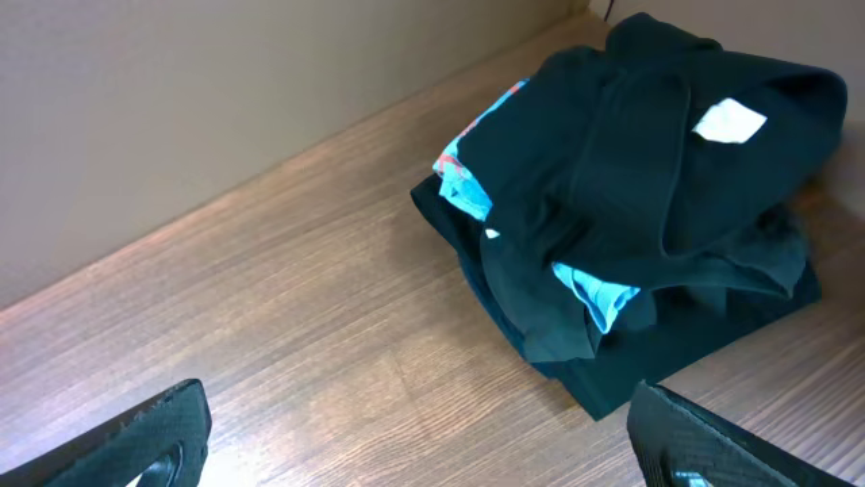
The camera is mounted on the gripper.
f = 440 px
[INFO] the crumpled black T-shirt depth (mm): 273
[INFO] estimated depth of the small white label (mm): 265
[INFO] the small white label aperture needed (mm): 28
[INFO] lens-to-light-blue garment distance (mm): 406
